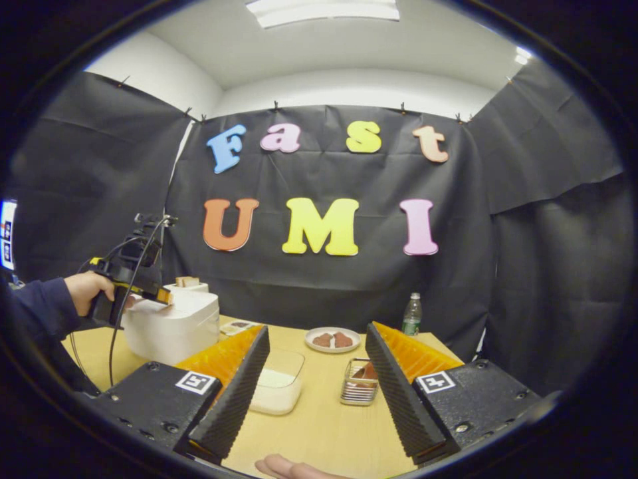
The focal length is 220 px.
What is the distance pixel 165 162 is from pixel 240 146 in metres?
0.475

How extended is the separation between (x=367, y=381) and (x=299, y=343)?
383 millimetres

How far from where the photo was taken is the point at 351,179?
1.020 m

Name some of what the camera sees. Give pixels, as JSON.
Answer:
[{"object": "table", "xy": [321, 432]}]

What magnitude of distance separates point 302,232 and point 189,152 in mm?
950

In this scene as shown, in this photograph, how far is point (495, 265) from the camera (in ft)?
2.646

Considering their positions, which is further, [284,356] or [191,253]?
[191,253]

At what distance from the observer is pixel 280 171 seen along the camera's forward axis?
3.449 feet

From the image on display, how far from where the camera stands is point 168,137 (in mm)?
915

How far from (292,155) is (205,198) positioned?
1.776 ft

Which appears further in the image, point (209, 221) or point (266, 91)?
point (266, 91)

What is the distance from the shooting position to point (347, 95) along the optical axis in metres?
1.123

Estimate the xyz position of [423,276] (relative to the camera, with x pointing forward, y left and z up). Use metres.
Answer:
(0.898, -0.487, -0.192)

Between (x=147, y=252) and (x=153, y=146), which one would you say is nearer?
(x=147, y=252)

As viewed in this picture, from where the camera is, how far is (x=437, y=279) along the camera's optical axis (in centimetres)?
88.9

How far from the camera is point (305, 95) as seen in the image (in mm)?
1237

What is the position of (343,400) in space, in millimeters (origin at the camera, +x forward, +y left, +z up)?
(320, -52, -376)

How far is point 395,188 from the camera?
38.46 inches
